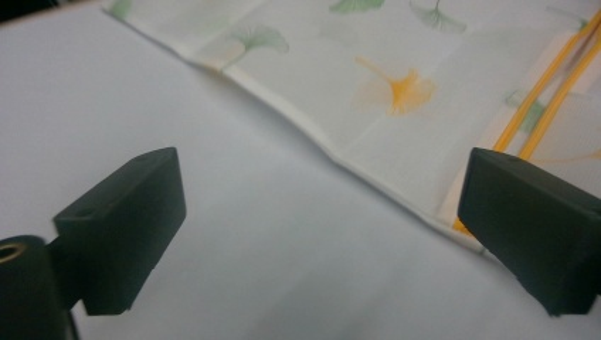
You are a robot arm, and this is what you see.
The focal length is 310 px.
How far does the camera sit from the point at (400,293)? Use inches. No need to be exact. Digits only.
6

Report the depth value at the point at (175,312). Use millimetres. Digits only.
144

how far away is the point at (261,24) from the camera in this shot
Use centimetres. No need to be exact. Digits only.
35

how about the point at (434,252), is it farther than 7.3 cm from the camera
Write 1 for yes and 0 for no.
1

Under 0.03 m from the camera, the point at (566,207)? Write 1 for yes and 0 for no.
0

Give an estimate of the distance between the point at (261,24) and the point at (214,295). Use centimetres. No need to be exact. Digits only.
30

